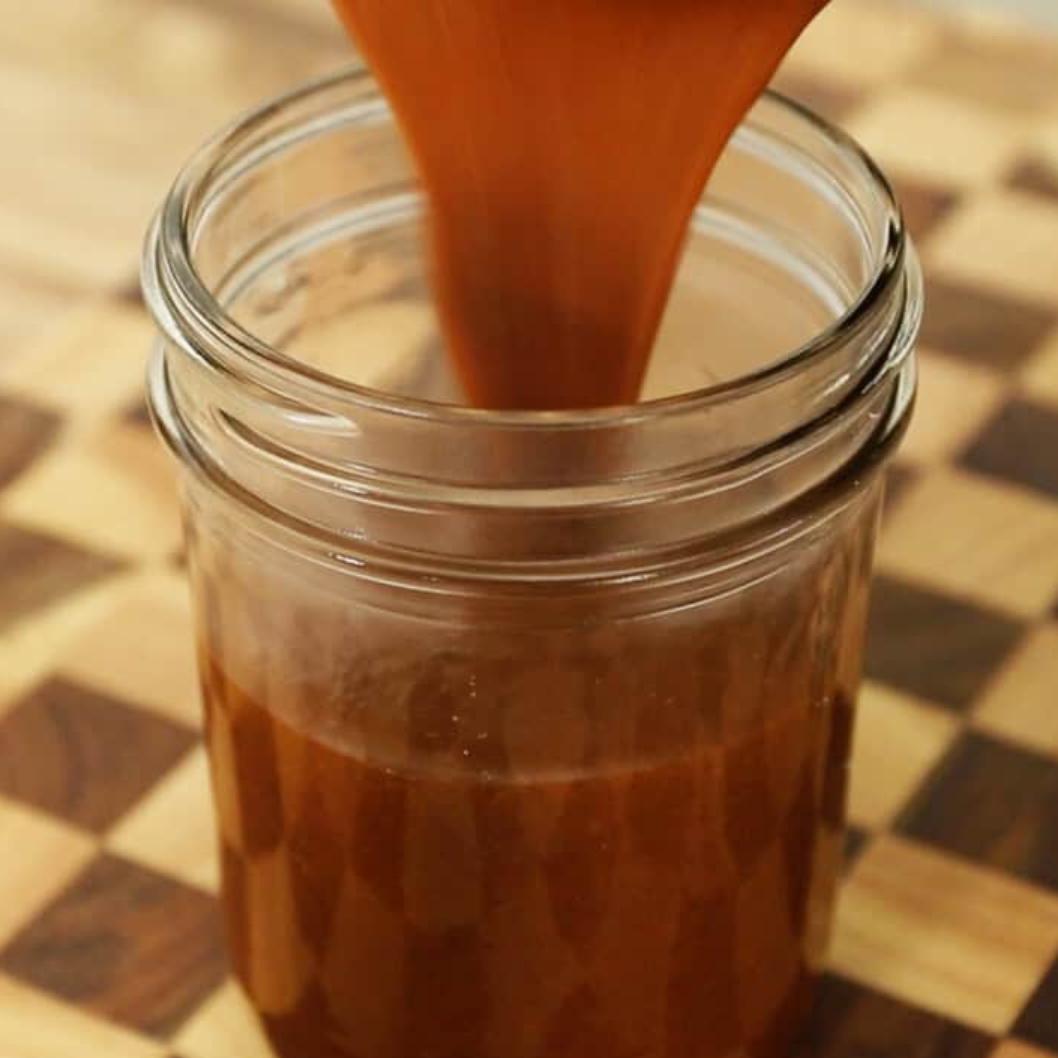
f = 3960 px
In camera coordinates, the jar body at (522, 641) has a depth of 38cm.
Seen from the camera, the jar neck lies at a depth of 37cm.
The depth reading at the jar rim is 37cm.
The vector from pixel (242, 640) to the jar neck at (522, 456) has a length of 5cm.
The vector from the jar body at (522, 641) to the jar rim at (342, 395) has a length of 3cm.
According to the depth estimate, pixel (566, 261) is 39cm from the camera.
